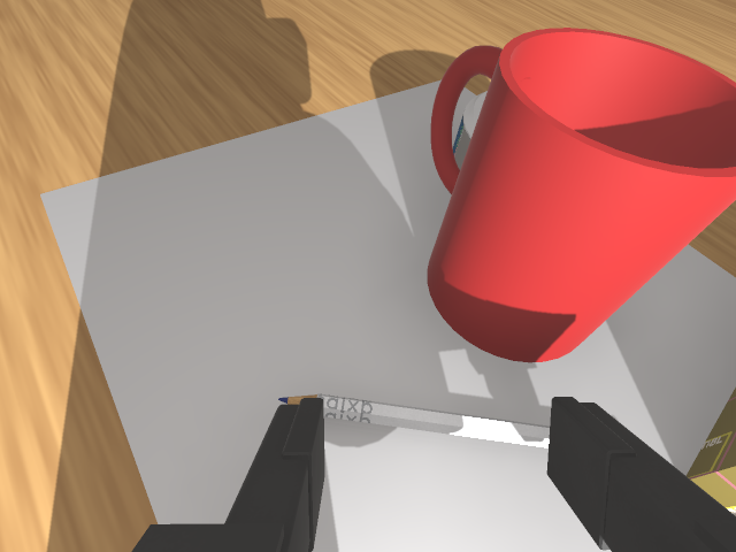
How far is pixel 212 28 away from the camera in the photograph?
1.031 ft

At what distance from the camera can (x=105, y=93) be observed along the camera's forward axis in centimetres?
24.9

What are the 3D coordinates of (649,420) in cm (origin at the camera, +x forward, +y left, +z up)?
(15.6, -10.7, -5.5)

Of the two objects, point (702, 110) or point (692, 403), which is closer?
point (702, 110)

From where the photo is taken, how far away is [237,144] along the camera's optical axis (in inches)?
9.10

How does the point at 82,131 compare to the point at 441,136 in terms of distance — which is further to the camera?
the point at 82,131

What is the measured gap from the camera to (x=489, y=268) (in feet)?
0.450

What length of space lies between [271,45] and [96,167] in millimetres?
167

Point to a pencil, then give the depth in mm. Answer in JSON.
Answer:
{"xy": [430, 420], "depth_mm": 140}

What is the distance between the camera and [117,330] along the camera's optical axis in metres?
0.156

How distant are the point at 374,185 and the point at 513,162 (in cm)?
11.7

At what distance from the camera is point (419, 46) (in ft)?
1.085

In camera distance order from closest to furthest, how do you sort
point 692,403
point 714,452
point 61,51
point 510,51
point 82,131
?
1. point 510,51
2. point 714,452
3. point 692,403
4. point 82,131
5. point 61,51

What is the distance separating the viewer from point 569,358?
16.9cm

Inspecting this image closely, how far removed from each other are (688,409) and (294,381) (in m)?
0.153

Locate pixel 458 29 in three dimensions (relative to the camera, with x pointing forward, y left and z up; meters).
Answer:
(0.359, -0.079, 0.216)

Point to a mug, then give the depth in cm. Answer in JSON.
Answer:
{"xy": [569, 194], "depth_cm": 10.4}

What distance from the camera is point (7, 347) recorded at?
14.8cm

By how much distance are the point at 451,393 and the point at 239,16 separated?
1.107 ft
